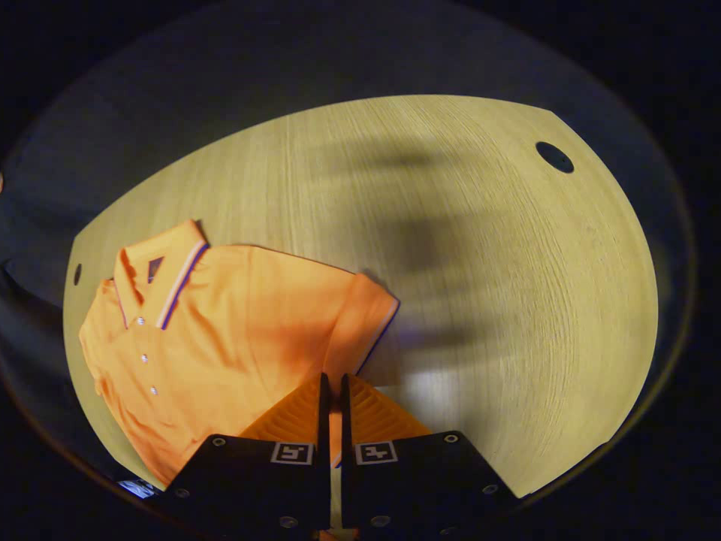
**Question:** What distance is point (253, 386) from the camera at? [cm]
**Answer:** 14.6 cm

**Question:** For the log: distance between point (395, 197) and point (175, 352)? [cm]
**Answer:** 24.8 cm

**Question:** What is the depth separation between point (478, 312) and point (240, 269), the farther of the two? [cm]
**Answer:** 2.3 cm

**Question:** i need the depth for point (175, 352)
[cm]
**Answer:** 16.0 cm

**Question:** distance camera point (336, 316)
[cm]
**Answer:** 16.0 cm

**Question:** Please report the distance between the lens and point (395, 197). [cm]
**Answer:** 18.3 cm

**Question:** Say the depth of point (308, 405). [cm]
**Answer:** 9.6 cm

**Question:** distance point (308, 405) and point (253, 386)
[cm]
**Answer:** 7.7 cm

